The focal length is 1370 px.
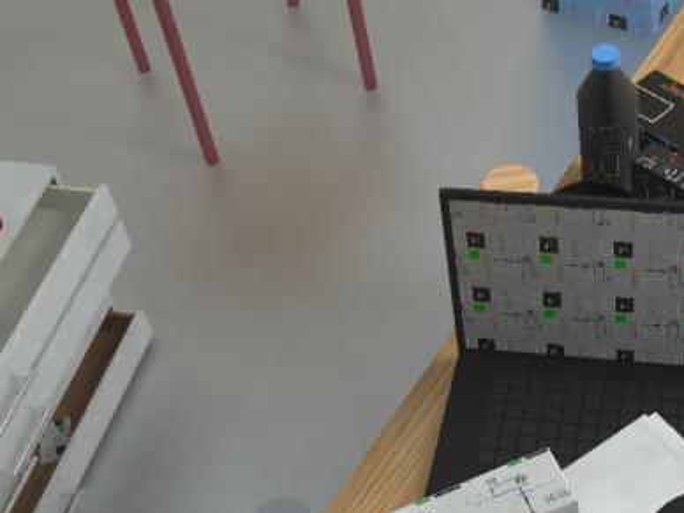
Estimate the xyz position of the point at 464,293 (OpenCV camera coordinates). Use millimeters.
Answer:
(122, 37, 1368)

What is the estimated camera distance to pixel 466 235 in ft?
4.318

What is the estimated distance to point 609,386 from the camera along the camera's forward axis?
1362mm

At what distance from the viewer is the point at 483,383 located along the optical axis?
1394 millimetres

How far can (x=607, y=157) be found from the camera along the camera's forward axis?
150.3 centimetres

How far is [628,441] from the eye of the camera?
0.945 m

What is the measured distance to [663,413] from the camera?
1.329 meters

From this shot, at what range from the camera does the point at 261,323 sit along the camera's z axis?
2.561 m

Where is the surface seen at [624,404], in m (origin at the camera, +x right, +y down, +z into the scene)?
(0.280, 0.147, 1.344)

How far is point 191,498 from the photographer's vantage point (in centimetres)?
232.7

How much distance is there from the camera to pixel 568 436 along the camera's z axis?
1.331 metres

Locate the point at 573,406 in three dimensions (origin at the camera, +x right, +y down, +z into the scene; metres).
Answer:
(0.230, 0.149, 1.354)
